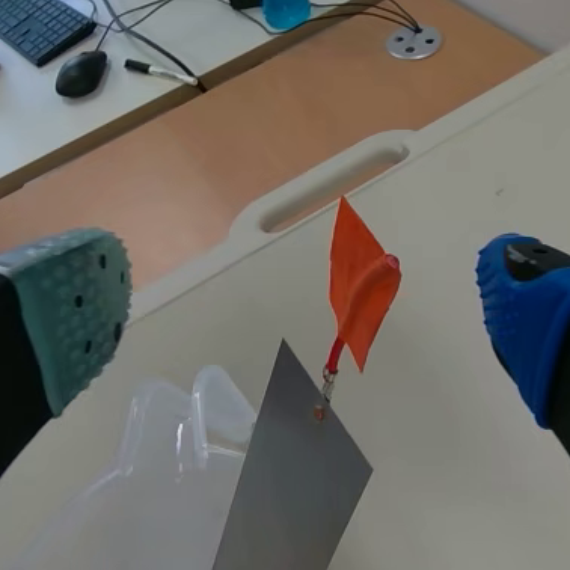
the mouse - width:
6.2 cm
